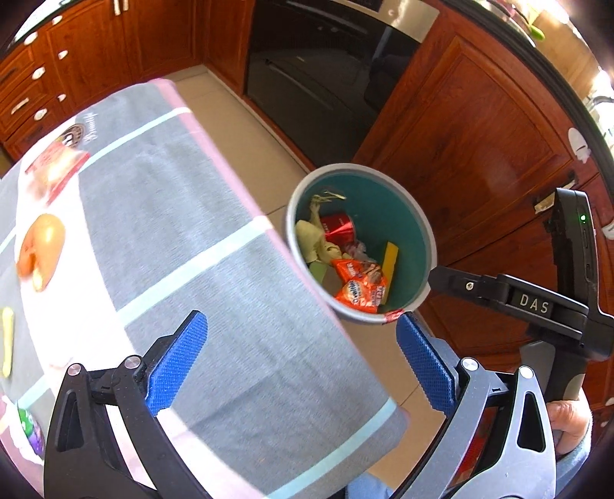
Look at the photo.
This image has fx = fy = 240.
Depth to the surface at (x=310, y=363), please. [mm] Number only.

176

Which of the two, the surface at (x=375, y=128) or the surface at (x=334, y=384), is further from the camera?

surface at (x=375, y=128)

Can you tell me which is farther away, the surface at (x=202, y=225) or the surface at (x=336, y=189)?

surface at (x=336, y=189)

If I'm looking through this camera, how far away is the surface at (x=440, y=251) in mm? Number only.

500

